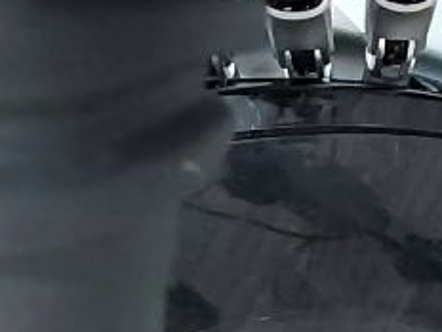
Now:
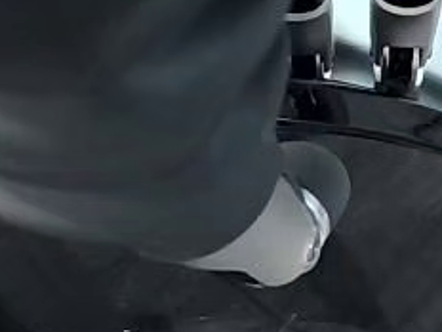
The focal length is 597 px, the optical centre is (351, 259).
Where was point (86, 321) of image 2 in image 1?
out of view
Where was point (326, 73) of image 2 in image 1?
on the gripper
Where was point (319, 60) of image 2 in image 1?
on the gripper
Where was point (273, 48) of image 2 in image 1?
on the gripper
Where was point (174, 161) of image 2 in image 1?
on the gripper
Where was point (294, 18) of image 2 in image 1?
on the gripper
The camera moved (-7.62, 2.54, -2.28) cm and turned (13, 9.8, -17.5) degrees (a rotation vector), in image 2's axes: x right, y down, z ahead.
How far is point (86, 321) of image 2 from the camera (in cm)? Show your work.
Match in image 1: out of view, so can't triangulate
Depth by eye ~ 16.2 cm
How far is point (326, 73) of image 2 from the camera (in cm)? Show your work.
Match in image 1: it moves with the camera, so can't triangulate
Depth by eye ~ 14.4 cm
